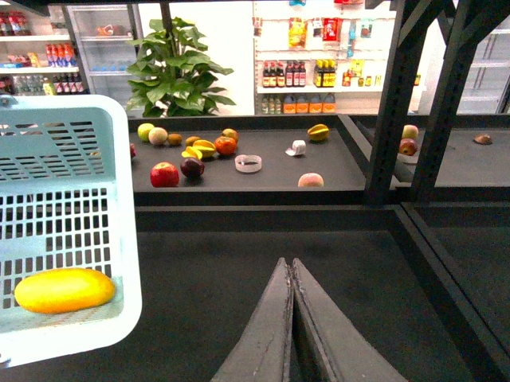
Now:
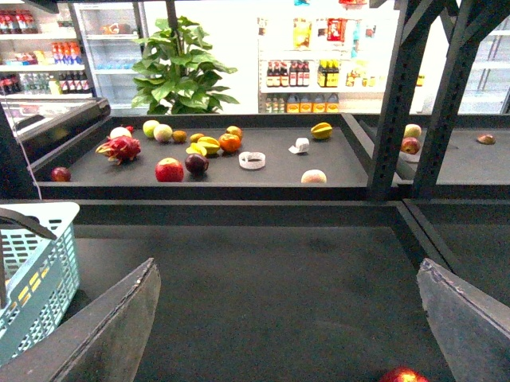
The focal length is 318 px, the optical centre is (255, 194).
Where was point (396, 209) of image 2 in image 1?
[394, 213]
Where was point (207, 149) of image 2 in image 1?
[203, 152]
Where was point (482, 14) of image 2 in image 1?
[479, 16]
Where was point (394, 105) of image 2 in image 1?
[392, 108]
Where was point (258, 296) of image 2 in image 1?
[256, 305]
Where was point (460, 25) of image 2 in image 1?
[457, 26]
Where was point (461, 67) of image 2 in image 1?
[459, 69]
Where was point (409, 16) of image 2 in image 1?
[407, 17]
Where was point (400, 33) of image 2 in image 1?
[397, 35]
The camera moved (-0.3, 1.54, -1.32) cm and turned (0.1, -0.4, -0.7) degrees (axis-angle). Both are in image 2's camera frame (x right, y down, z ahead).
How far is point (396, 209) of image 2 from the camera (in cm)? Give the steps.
In image 1: (394, 213)
Lens distortion: small
With the camera's turn undone = (394, 213) rotated by (-0.1, 0.4, 0.7) degrees = (396, 215)
Disparity in y = 215 - 209 = 6 px, too small to triangulate
Depth by eye ~ 81.7 cm
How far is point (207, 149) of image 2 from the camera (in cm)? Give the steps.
In image 1: (203, 152)
Lens distortion: small
With the camera's turn undone = (203, 152) rotated by (-0.1, 0.4, 0.7) degrees = (206, 152)
Disparity in y = 152 - 149 = 3 px, too small to triangulate
Depth by eye ~ 127.6 cm
